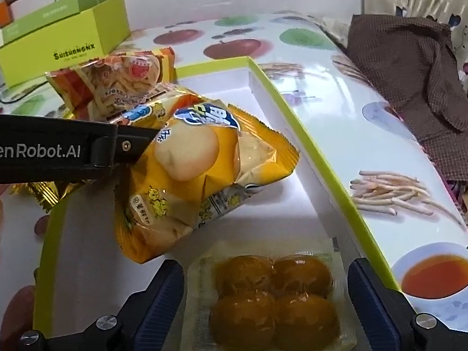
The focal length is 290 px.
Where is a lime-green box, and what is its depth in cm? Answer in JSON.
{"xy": [86, 36], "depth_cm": 37.4}
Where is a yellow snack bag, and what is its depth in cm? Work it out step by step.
Pixel: (212, 153)
Endpoints: (163, 126), (219, 216)
Size in the image = √((219 - 163)² + (216 - 126)²) = 106 px
True size ≈ 4.7 cm
Depth = focal length · true size / size in the image = 290 · 4.7 / 106 = 12.9 cm
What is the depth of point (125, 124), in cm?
13.8
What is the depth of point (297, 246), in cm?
14.6
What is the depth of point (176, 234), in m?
0.112
